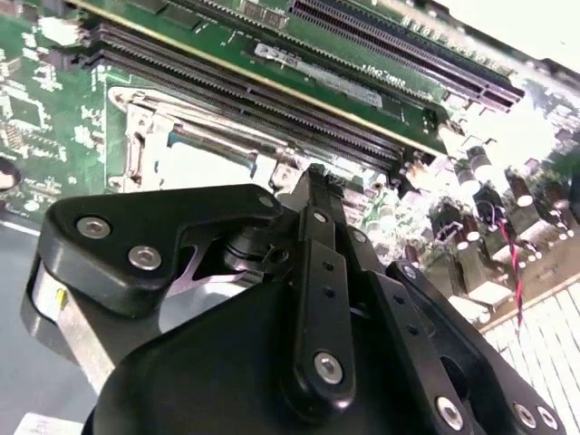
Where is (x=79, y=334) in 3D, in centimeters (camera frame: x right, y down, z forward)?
(-4.0, 2.3, 6.8)

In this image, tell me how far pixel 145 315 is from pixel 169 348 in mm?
15

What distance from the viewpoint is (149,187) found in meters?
0.187

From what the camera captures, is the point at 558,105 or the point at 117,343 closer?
the point at 117,343

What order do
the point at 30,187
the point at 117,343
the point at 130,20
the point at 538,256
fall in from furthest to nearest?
the point at 30,187 > the point at 538,256 > the point at 130,20 > the point at 117,343

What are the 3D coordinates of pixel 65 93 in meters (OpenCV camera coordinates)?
(-0.101, -0.055, 0.161)

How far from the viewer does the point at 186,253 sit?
9.5cm

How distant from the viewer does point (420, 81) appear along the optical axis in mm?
137

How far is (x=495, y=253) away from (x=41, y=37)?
22.6 centimetres

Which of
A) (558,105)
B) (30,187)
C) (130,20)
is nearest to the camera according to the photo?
(130,20)

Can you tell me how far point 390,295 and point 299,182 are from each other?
0.260ft

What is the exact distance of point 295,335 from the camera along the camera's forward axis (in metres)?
0.066

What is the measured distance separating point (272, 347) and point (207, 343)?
13 mm

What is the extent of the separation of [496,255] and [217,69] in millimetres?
157

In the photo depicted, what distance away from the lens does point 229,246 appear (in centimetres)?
10.9

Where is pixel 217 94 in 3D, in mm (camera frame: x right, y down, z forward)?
(-29, -50, 148)

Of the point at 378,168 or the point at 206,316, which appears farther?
the point at 378,168

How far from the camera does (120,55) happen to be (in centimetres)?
14.1

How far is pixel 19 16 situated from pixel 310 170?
0.431 ft

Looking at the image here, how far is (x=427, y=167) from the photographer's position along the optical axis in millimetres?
148

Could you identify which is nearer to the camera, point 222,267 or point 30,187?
point 222,267

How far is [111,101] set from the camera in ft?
0.522

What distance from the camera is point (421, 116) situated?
134mm
